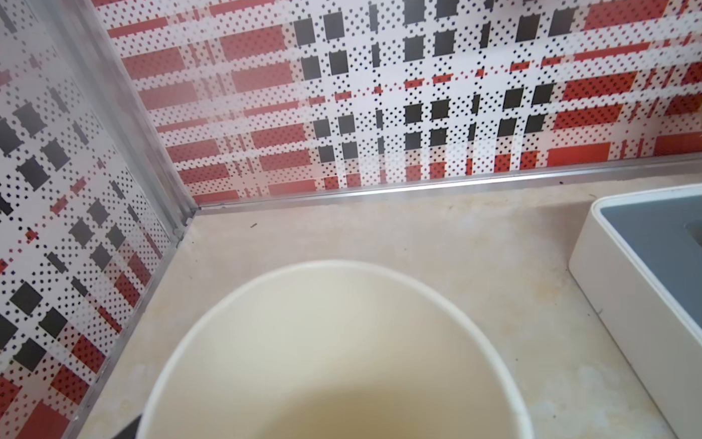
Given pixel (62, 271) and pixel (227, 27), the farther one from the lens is pixel (227, 27).
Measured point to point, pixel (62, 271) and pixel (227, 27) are 280 millimeters apart.
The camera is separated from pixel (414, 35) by 365 millimeters.
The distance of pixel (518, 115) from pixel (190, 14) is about 376 millimeters.
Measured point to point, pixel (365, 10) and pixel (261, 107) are 149 millimeters apart.
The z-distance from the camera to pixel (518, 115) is 425 millimeters.
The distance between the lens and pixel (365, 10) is 348 millimeters.
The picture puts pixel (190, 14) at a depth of 339 millimeters.
